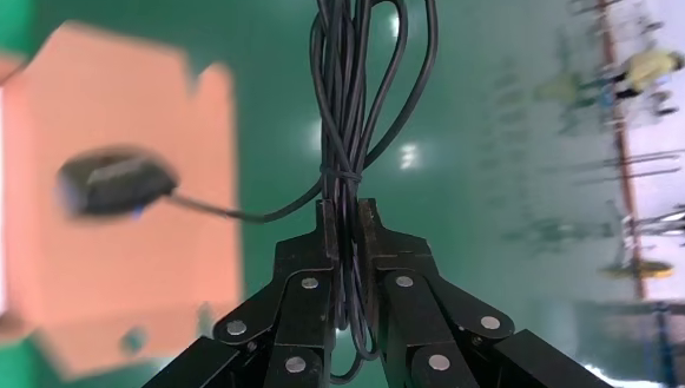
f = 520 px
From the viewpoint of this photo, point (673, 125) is 430.9 cm away.
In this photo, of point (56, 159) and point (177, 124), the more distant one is point (177, 124).
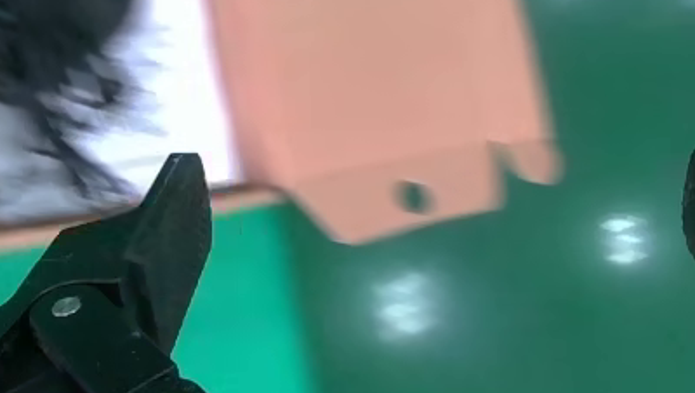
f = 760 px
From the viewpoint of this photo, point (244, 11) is 47.0 cm away.
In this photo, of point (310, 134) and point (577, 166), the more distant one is point (577, 166).
